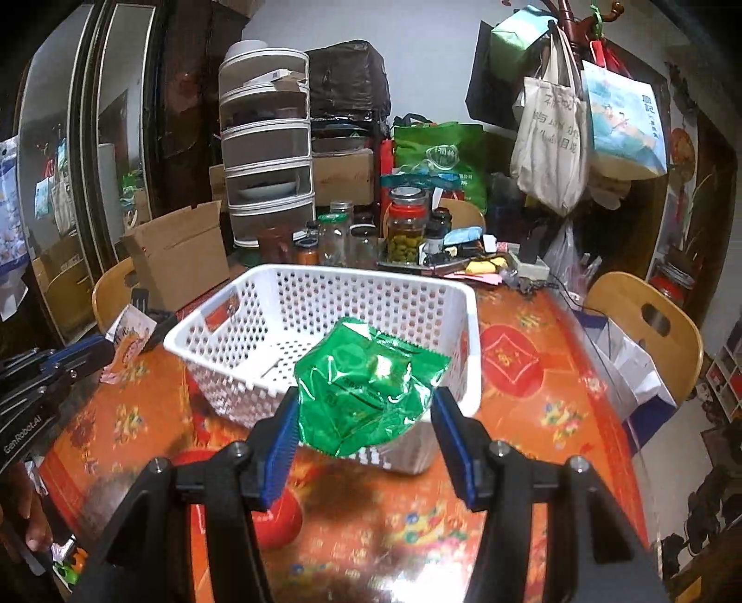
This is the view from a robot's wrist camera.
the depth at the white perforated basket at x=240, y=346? Around 37.2 centimeters.
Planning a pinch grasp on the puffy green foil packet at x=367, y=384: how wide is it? 5.7 centimeters or so.
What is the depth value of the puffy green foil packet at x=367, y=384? 11.3 centimeters from the camera.
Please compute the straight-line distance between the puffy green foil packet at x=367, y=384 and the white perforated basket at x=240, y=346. Roughly 31.5 centimeters in a straight line.
